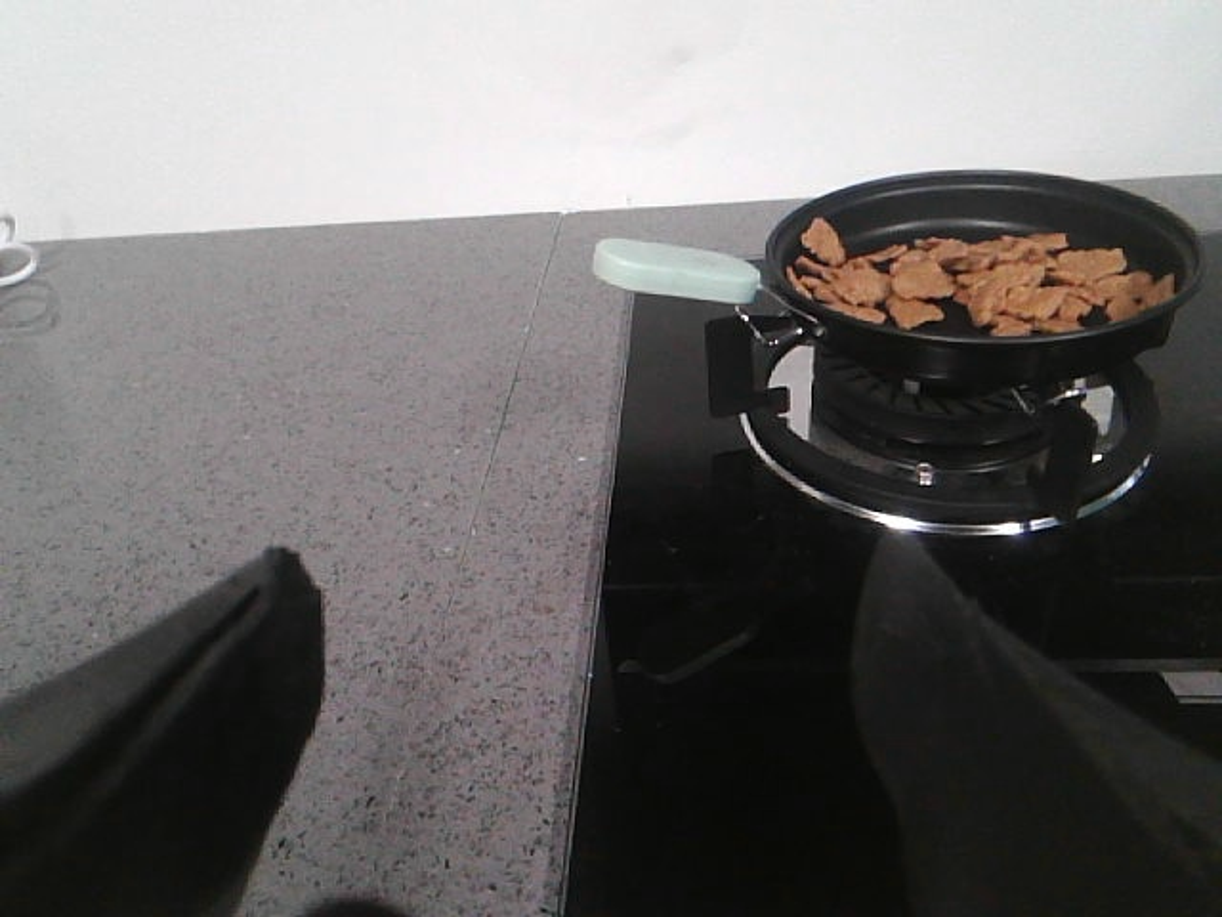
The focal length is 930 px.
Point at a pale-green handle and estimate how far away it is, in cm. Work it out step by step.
Pixel: (634, 266)
Edges: (594, 261), (759, 281)
Size in pixels = sqrt((759 - 594)^2 + (281 - 261)^2) = 166 px
True size ≈ 6.3 cm
Distance from the camera = focal length * true size / size in pixels = 930 * 6.3 / 166 = 35.3 cm
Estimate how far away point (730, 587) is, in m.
0.36
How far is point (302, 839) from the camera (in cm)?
29.3
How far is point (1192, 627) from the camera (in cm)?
32.2
